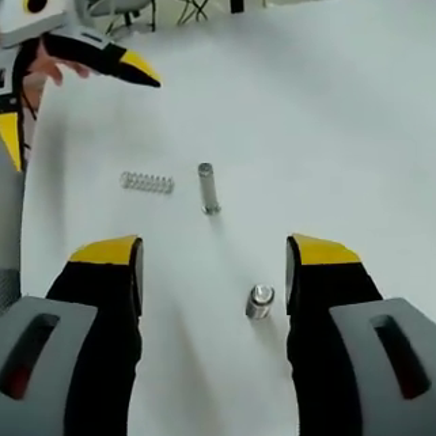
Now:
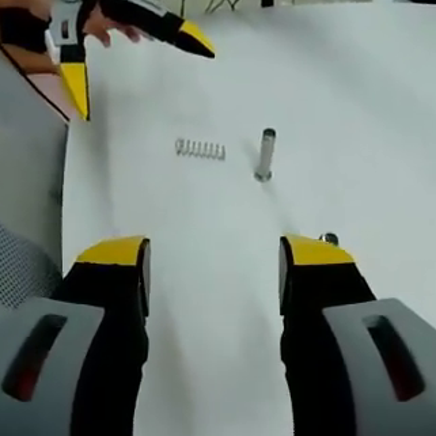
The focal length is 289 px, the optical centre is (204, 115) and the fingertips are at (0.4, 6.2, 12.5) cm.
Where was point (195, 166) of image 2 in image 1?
[142, 200]
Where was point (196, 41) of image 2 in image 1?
[139, 71]
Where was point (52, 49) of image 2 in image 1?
out of view
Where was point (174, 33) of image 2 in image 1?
[116, 65]
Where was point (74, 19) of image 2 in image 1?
[11, 66]
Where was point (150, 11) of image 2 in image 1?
[90, 45]
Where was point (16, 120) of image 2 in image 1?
out of view
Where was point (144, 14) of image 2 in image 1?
[86, 48]
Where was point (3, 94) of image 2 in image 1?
out of view
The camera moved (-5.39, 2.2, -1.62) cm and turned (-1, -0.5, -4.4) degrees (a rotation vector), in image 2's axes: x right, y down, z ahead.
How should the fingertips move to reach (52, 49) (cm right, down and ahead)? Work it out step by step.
Match in image 1: out of view, so can't triangulate
Depth: about 21.4 cm
Right of the camera: about -12.8 cm
Down from the camera: about -5.6 cm
From the fingertips = (right, down, depth) - fingertips = (-12.8, -5.6, 21.4) - (0.4, 6.2, 12.5) = (-13.2, -11.8, 8.9) cm
Between the fingers? no
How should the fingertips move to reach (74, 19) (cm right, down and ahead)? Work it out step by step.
Match in image 1: (11, 66)
Lens distortion: too large to triangulate
Depth: about 23.5 cm
Right of the camera: about -12.0 cm
Down from the camera: about -8.8 cm
From the fingertips = (right, down, depth) - fingertips = (-12.0, -8.8, 23.5) - (0.4, 6.2, 12.5) = (-12.4, -15.0, 11.0) cm
Between the fingers? no
